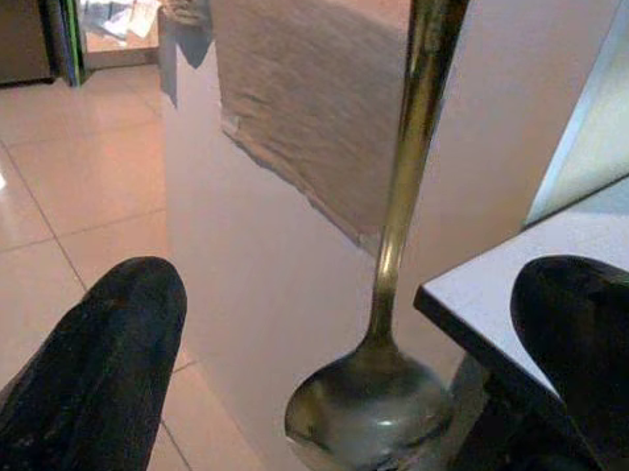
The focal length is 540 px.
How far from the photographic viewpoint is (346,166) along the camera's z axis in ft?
1.596

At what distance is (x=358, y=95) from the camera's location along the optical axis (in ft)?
1.452

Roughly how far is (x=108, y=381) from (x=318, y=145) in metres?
0.466

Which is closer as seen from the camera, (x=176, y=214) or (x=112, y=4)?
(x=112, y=4)

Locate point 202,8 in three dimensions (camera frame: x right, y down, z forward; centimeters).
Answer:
(-13.7, -27.7, 65.4)

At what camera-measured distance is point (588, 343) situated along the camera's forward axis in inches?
3.22

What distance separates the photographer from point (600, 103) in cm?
31.0

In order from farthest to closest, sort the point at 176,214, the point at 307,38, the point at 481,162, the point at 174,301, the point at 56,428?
the point at 176,214
the point at 307,38
the point at 481,162
the point at 174,301
the point at 56,428

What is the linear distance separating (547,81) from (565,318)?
0.849 feet

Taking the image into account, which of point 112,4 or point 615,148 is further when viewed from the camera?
point 112,4

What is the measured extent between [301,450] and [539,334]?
62 mm

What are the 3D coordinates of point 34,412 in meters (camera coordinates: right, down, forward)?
(-0.032, 0.020, 0.060)

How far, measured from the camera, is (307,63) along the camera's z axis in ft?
1.618

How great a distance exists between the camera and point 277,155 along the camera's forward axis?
603 mm

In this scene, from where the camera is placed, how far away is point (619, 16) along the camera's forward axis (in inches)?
10.59

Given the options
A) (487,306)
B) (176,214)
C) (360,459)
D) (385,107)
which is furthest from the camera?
(176,214)

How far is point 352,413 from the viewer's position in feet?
0.379

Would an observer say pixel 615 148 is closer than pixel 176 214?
Yes

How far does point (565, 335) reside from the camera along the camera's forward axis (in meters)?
0.087

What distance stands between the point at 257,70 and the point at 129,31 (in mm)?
319

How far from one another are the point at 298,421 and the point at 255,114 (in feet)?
1.759

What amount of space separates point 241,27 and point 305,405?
1.751 ft

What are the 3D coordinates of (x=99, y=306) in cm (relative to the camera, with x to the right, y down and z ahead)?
(-3.1, 1.0, 7.8)
